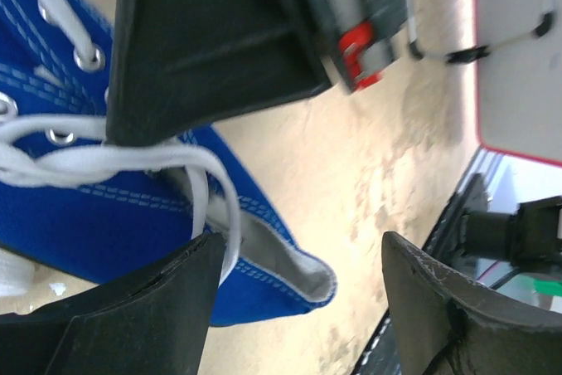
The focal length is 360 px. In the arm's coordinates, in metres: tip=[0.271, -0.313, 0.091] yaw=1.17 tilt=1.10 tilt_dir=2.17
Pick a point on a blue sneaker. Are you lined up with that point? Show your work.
Blue sneaker: pixel (93, 222)
Spot straight below the gripper: (264, 235)
Gap right in the picture ≈ -0.063 m
Gap up in the picture ≈ 0.008 m
Picture right, in the arm's axes = (cos(yaw), sin(yaw)) = (cos(1.17), sin(1.17)) = (0.390, 0.921)
Picture up, in the arm's axes = (-sin(yaw), cos(yaw)) = (-0.921, 0.390)
Move = gap right × picture right + gap up × picture up = -0.063 × (0.390, 0.921) + 0.008 × (-0.921, 0.390) = (-0.032, -0.055) m
Target = tip + move = (0.271, -0.313) + (-0.032, -0.055) = (0.239, -0.368) m
Distance to move = √((-0.032)² + (-0.055)²) = 0.064 m
Lined up (within 0.02 m)? 0.064 ≥ 0.02, so no
